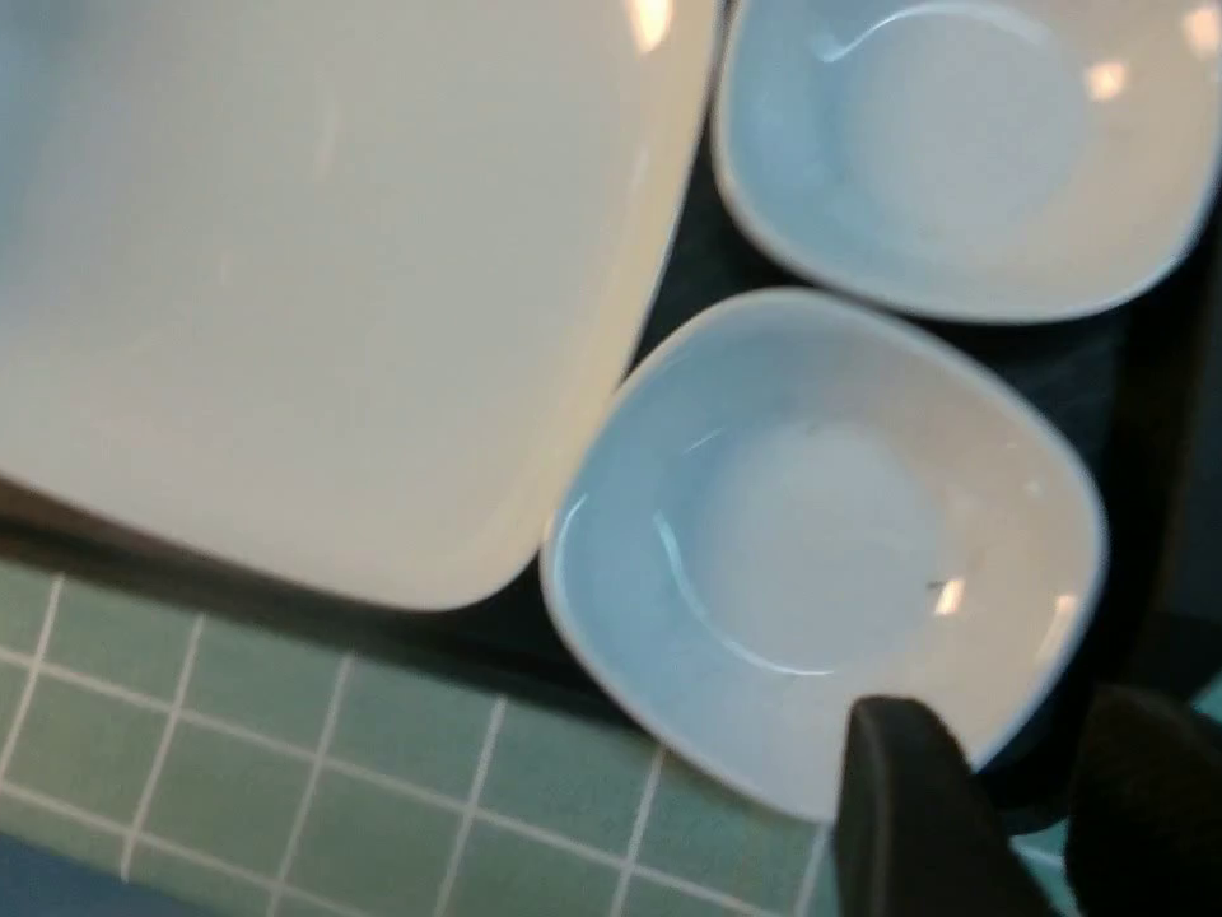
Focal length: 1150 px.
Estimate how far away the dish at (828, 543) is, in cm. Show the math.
Physical size ≈ 13.7 cm
Opposite edges: (611, 414), (1039, 700)
Apparent size = √((1039 − 611)² + (700 − 414)²) = 515 px
Distance = focal length × physical size / apparent size = 1150 × 13.7 / 515 = 30.6 cm
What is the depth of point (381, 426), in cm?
34.8
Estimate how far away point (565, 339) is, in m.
0.344
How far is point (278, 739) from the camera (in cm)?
34.6
